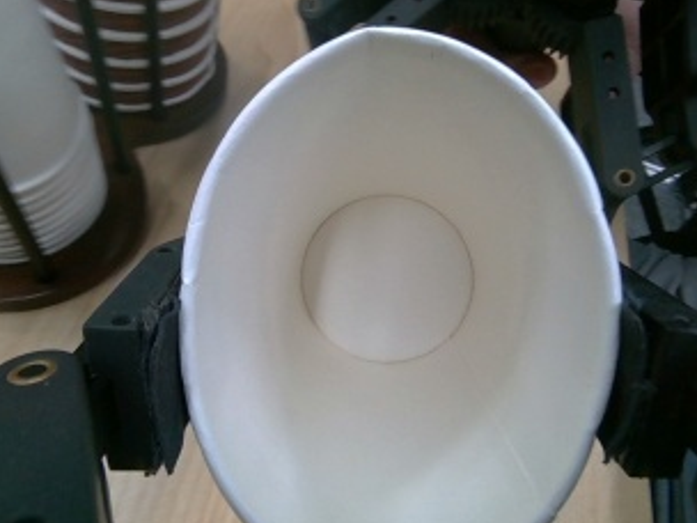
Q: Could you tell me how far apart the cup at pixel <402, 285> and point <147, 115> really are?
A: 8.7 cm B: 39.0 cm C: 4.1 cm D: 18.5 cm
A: D: 18.5 cm
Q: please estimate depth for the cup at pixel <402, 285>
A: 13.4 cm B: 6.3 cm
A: A: 13.4 cm
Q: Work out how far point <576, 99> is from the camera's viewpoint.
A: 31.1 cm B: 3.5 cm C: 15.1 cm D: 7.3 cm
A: C: 15.1 cm
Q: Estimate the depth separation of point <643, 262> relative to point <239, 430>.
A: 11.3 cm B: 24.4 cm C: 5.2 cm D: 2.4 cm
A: B: 24.4 cm
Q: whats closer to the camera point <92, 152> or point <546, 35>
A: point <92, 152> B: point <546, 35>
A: B: point <546, 35>
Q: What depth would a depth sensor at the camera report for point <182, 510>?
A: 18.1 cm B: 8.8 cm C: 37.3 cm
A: A: 18.1 cm
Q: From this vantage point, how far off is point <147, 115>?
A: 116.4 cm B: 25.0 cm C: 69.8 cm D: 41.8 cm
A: B: 25.0 cm
